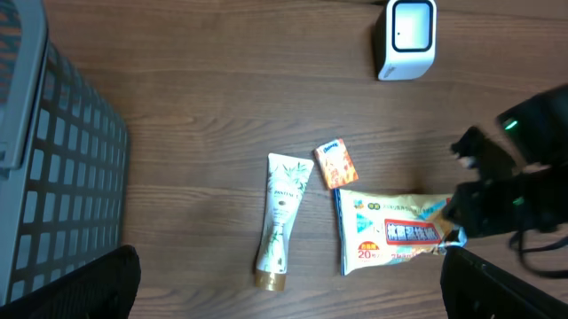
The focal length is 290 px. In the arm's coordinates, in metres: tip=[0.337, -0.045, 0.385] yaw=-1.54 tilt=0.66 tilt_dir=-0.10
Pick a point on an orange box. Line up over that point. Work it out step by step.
Orange box: pixel (332, 155)
Where the gripper would land: (258, 226)
Gap right in the image: about 0.119 m
Gap up in the image: about 0.118 m
Image right, in the arm's axes = (cos(yaw), sin(yaw)) = (cos(-1.54), sin(-1.54)) = (0.031, -1.000)
Image up, in the arm's axes = (-sin(yaw), cos(yaw)) = (1.000, 0.031)
Move = gap right * image right + gap up * image up = 0.119 * (0.031, -1.000) + 0.118 * (1.000, 0.031) = (0.122, -0.115) m
New position = tip + move = (0.337, -0.045) + (0.122, -0.115) = (0.459, -0.160) m
Length of the move = sqrt(0.122^2 + (-0.115)^2) = 0.168 m
Already lined up (within 0.02 m)? 0.168 >= 0.02, so no
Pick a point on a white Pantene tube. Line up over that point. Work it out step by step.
White Pantene tube: pixel (288, 168)
Where the gripper would land: (258, 226)
Gap right in the image: about 0.046 m
Gap up in the image: about 0.095 m
Image right, in the arm's axes = (cos(yaw), sin(yaw)) = (cos(-1.54), sin(-1.54)) = (0.031, -1.000)
Image up, in the arm's axes = (-sin(yaw), cos(yaw)) = (1.000, 0.031)
Move = gap right * image right + gap up * image up = 0.046 * (0.031, -1.000) + 0.095 * (1.000, 0.031) = (0.096, -0.043) m
New position = tip + move = (0.337, -0.045) + (0.096, -0.043) = (0.433, -0.088) m
Length of the move = sqrt(0.096^2 + (-0.043)^2) = 0.105 m
Already lined up (within 0.02 m)? 0.105 >= 0.02, so no
